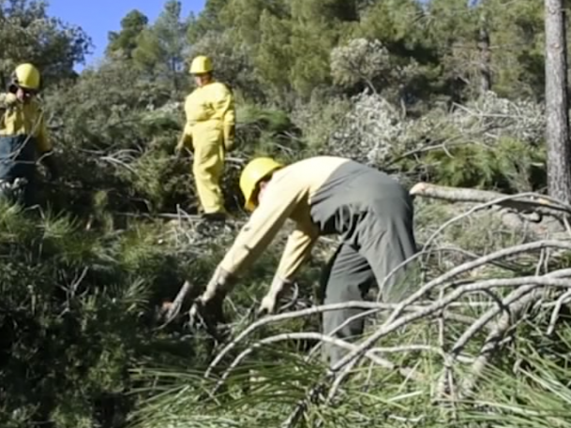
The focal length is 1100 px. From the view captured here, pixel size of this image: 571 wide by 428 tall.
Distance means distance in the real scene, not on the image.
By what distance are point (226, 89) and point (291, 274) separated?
3558mm

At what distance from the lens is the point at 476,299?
174 centimetres

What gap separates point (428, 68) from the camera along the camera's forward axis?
24.0 meters

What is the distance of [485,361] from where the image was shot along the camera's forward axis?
1.39 m

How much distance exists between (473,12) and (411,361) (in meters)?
21.3

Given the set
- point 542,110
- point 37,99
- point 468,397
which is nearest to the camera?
point 468,397

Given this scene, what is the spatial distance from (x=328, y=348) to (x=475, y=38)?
2455 cm

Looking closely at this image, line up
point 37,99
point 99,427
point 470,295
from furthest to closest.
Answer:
point 37,99 > point 99,427 > point 470,295

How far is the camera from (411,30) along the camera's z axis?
76.0 feet

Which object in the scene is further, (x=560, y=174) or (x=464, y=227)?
(x=560, y=174)

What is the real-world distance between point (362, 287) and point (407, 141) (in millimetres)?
4887

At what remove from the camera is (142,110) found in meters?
9.89

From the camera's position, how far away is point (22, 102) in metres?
7.16

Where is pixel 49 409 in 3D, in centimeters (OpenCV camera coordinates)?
(-115, 96, 532)

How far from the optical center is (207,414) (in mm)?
1457

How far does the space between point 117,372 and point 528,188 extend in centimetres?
516

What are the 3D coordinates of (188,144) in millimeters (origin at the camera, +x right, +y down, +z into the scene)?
(-758, -545, 8612)

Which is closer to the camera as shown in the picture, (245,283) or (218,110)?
(245,283)

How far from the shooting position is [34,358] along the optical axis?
5.58 m

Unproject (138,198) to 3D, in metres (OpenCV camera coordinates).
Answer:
(-1.14, -0.12, 8.46)

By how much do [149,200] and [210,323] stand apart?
3.18 meters

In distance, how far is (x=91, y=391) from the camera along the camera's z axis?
213 inches
